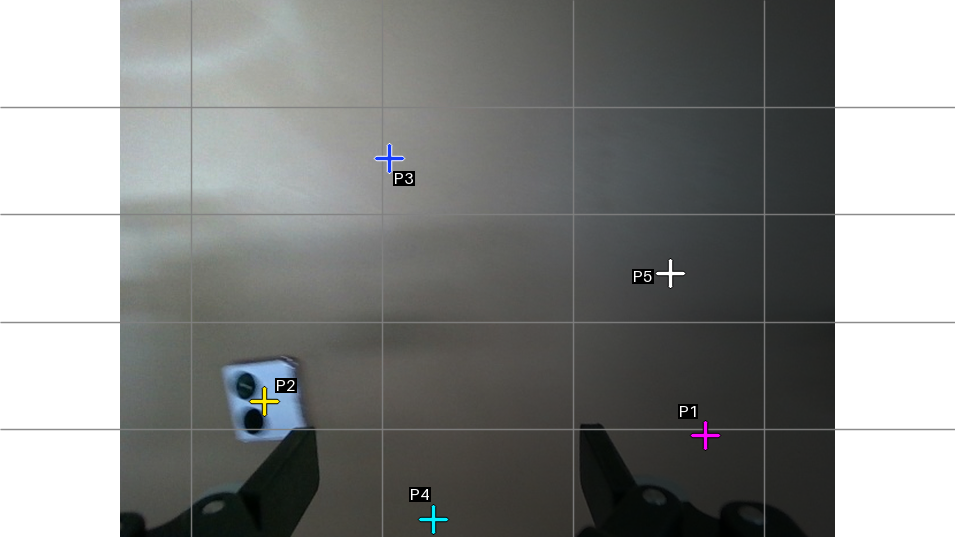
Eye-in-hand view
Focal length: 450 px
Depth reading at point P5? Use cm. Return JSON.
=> {"estimate_cm": 41.8}
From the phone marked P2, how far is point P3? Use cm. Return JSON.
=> {"estimate_cm": 28.7}
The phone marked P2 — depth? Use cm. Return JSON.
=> {"estimate_cm": 46.8}
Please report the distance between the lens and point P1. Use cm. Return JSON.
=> {"estimate_cm": 43.4}
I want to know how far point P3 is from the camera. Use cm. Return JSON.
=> {"estimate_cm": 43.6}
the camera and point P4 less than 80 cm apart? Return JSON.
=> {"estimate": true}
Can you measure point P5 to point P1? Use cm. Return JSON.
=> {"estimate_cm": 16.5}
